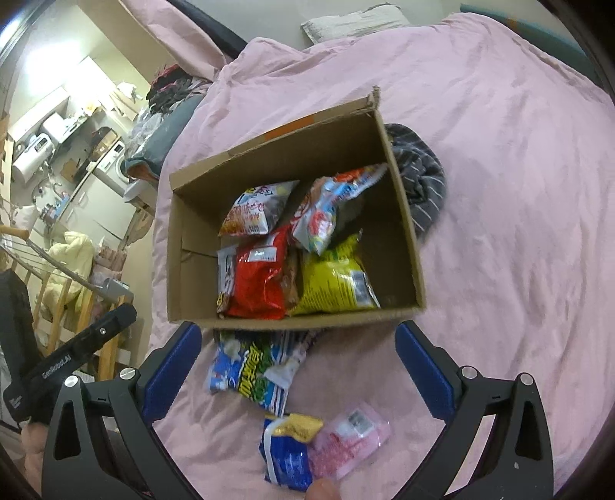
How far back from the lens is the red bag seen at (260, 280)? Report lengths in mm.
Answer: I'd say 246 mm.
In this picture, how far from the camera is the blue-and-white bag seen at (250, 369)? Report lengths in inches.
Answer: Somewhere near 8.7 in.
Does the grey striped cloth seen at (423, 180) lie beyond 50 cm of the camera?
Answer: no
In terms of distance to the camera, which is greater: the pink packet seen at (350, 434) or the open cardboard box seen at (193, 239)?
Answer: The open cardboard box is farther.
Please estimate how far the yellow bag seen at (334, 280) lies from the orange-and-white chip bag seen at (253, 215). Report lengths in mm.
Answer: I get 108 mm.
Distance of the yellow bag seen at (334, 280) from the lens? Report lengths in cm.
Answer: 21.8 cm from the camera.
